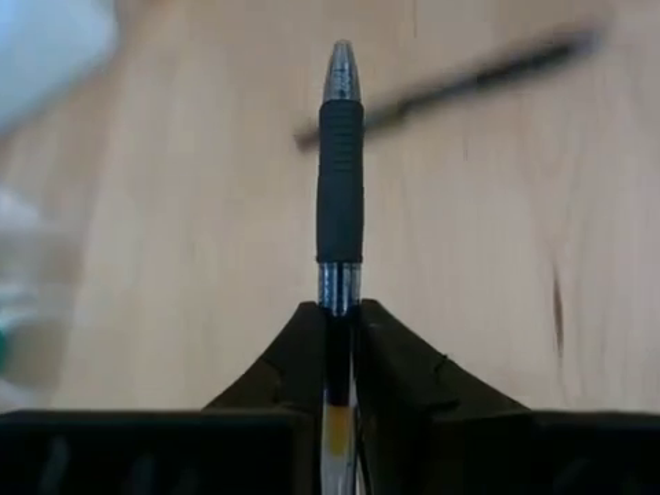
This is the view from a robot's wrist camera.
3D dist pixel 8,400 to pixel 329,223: 24 cm
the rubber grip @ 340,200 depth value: 9 cm
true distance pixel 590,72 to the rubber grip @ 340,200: 16 cm
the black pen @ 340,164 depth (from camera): 9 cm
